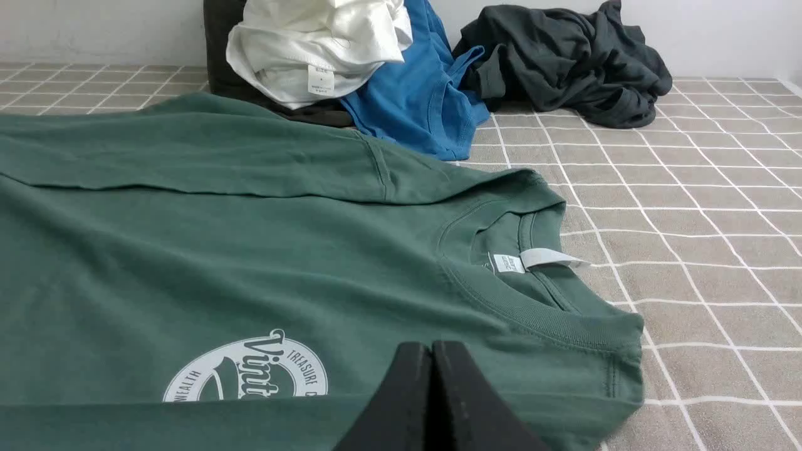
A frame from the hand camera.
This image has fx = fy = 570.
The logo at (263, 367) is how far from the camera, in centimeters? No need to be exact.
Around 32 cm.

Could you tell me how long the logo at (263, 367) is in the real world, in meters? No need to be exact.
Around 0.07 m.

